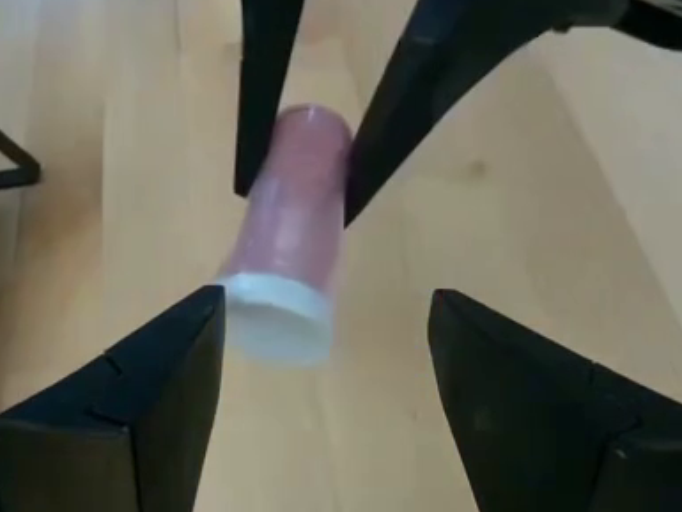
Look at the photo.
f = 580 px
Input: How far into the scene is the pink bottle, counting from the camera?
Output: about 11.5 centimetres
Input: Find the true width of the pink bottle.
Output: about 2.2 centimetres
